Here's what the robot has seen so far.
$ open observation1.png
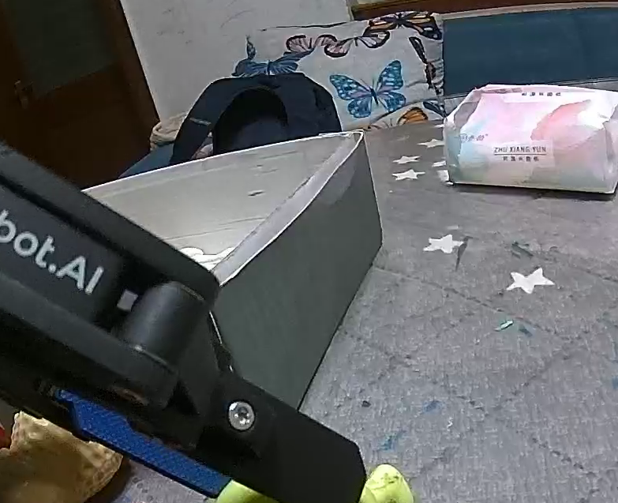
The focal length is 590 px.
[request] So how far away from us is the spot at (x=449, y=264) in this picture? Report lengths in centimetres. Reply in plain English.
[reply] 31.0 cm from the camera.
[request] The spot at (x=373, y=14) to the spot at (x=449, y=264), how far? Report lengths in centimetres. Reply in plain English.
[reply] About 201.9 cm.
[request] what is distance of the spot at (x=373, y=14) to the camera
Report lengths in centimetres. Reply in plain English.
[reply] 210.1 cm or so.
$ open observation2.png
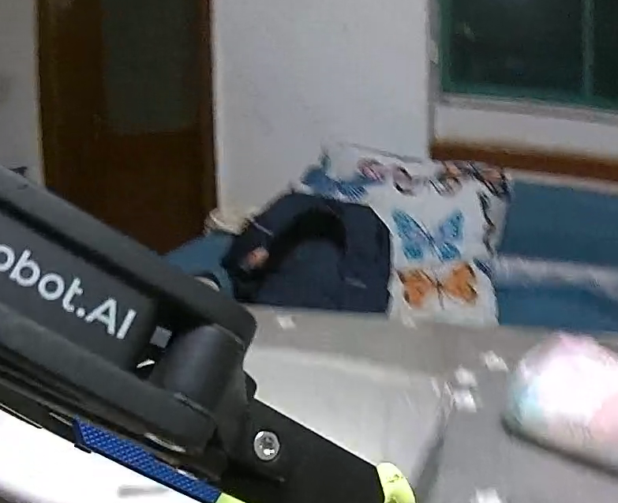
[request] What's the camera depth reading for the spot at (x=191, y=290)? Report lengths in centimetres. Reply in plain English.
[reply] 7.3 cm from the camera.
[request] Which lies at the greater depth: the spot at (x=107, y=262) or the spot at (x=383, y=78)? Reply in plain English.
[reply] The more distant is the spot at (x=383, y=78).
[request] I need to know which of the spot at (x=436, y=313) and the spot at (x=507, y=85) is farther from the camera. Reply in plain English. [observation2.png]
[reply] The spot at (x=507, y=85) is further away.
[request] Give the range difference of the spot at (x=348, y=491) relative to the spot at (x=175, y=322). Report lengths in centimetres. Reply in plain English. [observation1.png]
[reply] Looks like 3.3 cm.
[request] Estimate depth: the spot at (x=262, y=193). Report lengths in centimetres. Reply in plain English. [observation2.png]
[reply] Estimated at 221.1 cm.
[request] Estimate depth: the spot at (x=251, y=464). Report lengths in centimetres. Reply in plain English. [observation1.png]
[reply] Somewhere near 10.7 cm.
